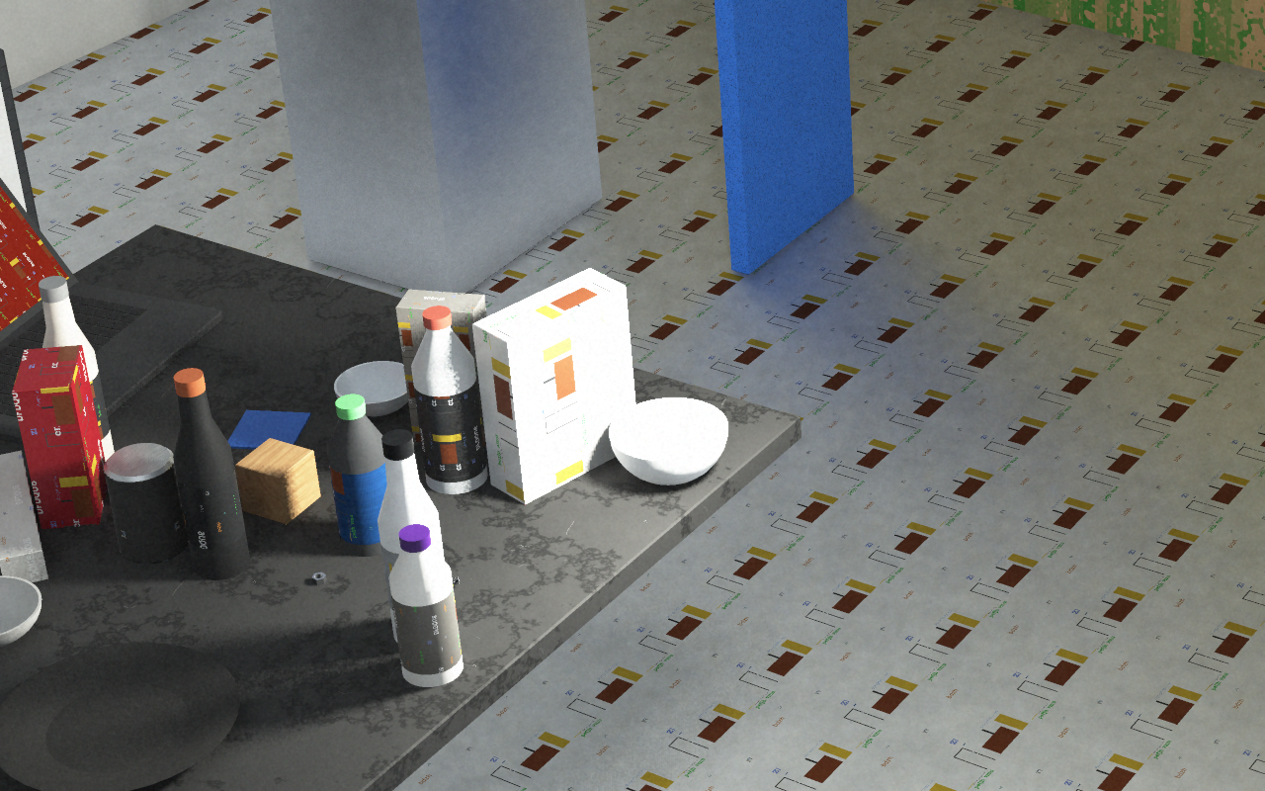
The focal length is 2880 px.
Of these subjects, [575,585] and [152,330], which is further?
[152,330]

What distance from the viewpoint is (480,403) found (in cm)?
316.2

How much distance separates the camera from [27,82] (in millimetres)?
5837

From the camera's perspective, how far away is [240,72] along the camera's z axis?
5801 millimetres

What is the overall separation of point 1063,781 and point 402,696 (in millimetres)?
1201

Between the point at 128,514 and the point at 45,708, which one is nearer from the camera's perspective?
the point at 45,708

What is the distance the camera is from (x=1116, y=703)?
383.1cm

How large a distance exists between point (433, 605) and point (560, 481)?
373 millimetres

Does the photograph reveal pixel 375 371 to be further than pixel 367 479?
Yes

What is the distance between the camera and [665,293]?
4.886 m

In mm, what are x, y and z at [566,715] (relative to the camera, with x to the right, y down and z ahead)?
(-89, 433, 3898)

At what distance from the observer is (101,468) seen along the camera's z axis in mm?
3151

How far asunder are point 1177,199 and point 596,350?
7.286 ft

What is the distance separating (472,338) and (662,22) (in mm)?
2839

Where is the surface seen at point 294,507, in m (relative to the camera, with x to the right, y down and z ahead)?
(-0.363, 0.120, 3.092)

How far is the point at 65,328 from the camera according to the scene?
3.122 meters

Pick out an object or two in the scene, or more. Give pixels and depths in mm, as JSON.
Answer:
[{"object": "tile", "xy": [267, 428], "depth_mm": 3257}, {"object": "box", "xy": [60, 436], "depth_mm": 3056}]

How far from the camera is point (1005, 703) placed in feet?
12.627
